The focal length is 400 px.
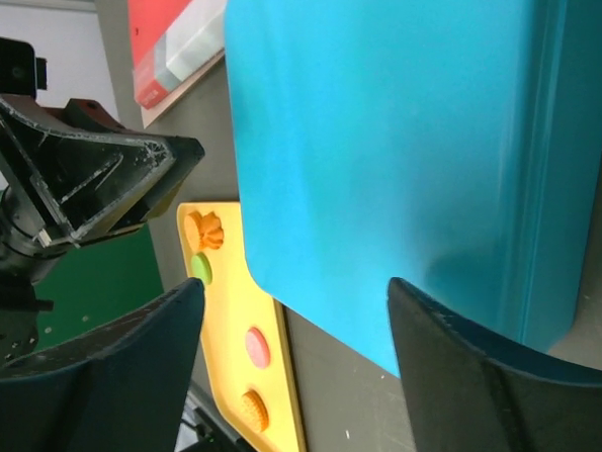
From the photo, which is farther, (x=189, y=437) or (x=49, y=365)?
(x=189, y=437)

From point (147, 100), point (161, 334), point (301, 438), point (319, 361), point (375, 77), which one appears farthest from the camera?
point (147, 100)

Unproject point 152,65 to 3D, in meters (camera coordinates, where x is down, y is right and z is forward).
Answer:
(-0.179, -0.165, 0.442)

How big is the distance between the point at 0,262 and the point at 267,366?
0.26m

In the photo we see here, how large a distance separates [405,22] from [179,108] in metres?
0.40

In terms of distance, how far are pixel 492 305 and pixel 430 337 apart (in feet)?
0.13

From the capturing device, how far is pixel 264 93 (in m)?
0.21

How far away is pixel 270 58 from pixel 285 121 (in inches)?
1.30

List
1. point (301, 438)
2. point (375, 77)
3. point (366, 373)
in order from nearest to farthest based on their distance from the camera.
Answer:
point (375, 77) → point (366, 373) → point (301, 438)

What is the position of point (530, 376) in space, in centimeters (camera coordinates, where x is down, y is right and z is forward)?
(2.4, 3.6, 6.1)

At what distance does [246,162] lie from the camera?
9.74 inches

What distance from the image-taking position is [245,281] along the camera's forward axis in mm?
429

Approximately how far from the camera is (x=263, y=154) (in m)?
0.23

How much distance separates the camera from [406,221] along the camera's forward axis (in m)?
0.15

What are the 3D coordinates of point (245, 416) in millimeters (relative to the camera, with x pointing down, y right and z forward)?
(242, -71, 498)

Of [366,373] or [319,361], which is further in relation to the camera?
[319,361]

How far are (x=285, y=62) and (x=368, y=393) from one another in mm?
243

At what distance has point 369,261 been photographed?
0.17m

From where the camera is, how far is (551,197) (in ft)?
0.41

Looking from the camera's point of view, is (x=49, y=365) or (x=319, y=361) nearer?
(x=49, y=365)

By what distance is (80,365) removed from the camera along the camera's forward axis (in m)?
0.07

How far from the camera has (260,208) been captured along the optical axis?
24.4 centimetres

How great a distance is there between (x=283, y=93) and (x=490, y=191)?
0.12 metres
